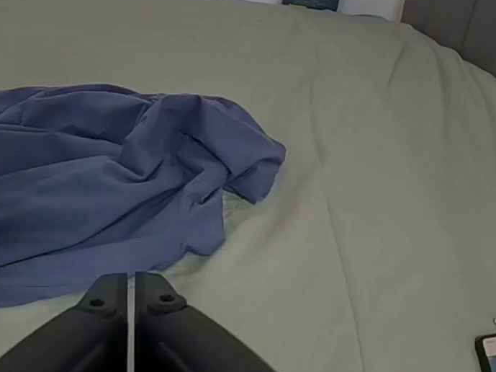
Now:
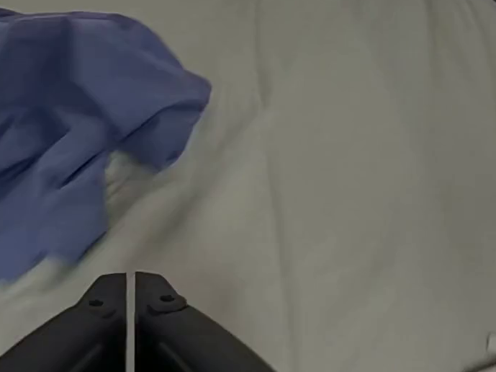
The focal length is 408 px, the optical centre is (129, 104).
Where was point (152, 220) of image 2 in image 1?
[254, 234]
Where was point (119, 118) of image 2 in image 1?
[232, 165]
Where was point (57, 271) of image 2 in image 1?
[191, 266]
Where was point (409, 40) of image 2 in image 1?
[428, 117]
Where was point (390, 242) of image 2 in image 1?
[415, 253]
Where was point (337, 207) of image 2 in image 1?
[376, 230]
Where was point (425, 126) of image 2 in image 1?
[439, 178]
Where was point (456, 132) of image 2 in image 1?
[463, 182]
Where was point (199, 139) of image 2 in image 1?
[279, 185]
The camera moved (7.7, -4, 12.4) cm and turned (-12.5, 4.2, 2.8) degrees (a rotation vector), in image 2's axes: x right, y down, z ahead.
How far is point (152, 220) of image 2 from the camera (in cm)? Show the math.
In image 1: (254, 234)
Lens distortion: too large to triangulate
Depth by eye ≈ 25.4 cm
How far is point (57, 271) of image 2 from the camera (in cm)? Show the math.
In image 1: (191, 266)
Lens distortion: too large to triangulate
Depth by eye ≈ 22.4 cm
